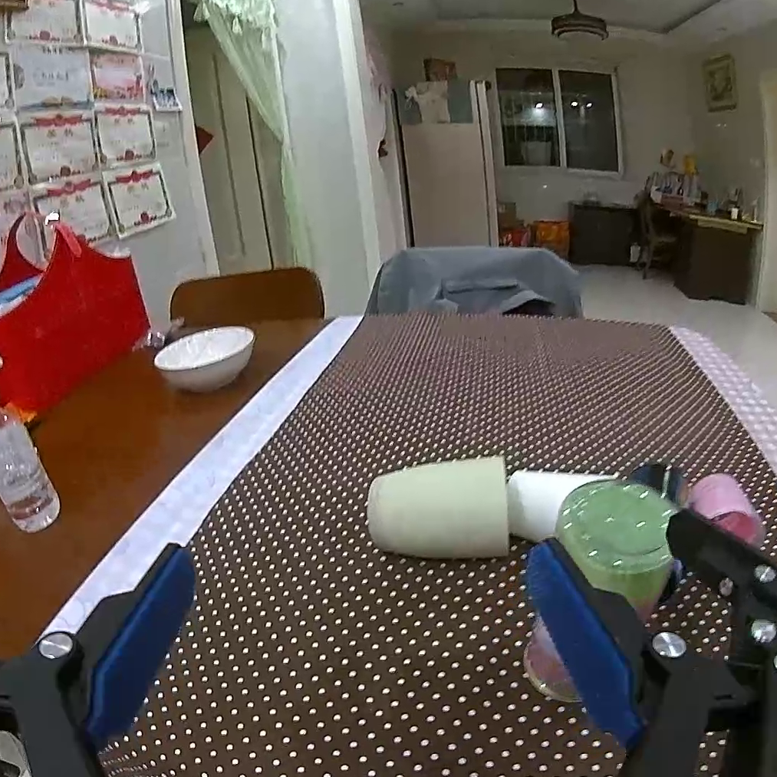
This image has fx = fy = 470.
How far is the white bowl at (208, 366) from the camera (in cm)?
72.7
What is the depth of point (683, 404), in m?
0.51
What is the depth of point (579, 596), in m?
0.09
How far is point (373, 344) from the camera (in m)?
0.79
